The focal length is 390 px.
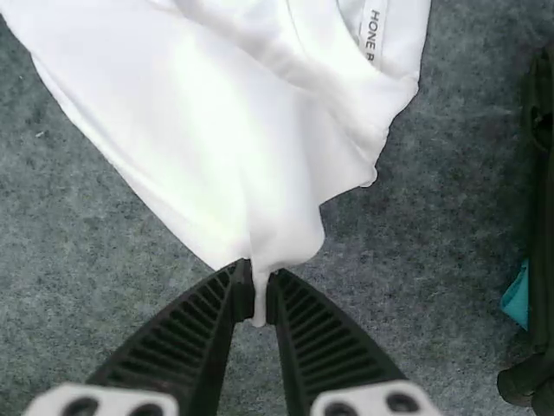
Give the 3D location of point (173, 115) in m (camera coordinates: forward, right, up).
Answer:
(0.146, -0.042, 0.035)

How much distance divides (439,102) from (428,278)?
85mm

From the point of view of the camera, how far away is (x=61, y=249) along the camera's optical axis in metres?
0.176

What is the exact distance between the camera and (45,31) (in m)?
0.139

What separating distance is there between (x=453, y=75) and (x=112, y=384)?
16.9cm

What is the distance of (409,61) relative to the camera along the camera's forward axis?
0.528ft

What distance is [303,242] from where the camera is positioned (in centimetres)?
14.5

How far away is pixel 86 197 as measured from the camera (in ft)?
0.559

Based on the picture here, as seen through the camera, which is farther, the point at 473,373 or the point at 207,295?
the point at 473,373

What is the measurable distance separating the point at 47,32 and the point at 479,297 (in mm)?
222

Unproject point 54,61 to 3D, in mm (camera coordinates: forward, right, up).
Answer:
(141, -83, 53)

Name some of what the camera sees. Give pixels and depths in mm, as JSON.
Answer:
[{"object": "white shirt", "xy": [217, 130], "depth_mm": 144}]

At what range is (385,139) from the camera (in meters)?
0.175

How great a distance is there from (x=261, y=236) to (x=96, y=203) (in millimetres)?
79

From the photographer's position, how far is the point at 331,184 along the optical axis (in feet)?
0.503

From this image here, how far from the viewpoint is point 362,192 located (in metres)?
0.181

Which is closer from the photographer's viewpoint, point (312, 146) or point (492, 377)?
point (312, 146)

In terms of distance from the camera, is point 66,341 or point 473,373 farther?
point 473,373
